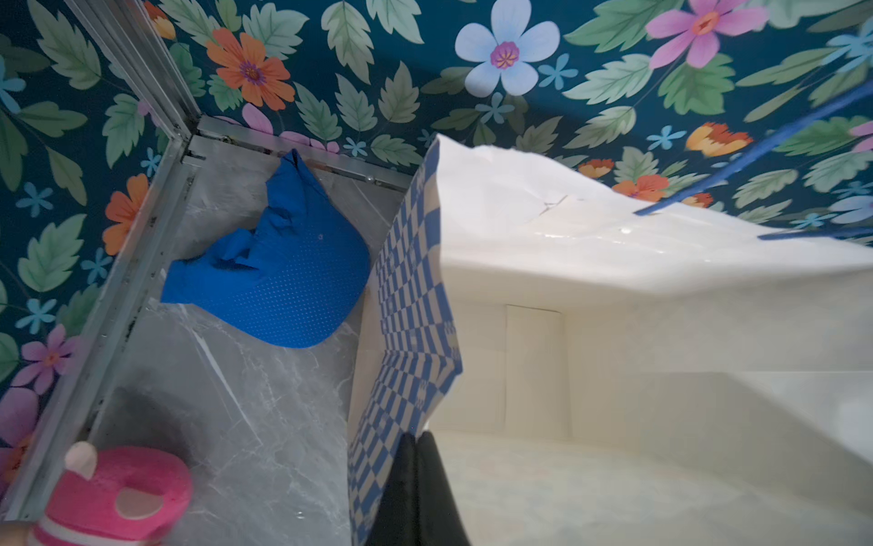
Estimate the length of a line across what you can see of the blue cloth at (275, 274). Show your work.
True span: about 14.0 cm
Opposite edges: (235, 232), (331, 333)
Apparent span = sqrt((331 - 235)^2 + (333 - 232)^2) = 139 px
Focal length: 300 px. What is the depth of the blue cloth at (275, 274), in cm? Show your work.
Depth = focal length * true span / apparent span = 300 * 14.0 / 139 = 30.2 cm
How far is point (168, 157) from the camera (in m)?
0.39
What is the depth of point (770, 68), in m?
0.26
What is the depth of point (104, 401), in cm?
29.3
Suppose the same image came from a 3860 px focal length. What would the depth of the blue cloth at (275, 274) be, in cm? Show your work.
Depth = focal length * true span / apparent span = 3860 * 14.0 / 139 = 388.8 cm
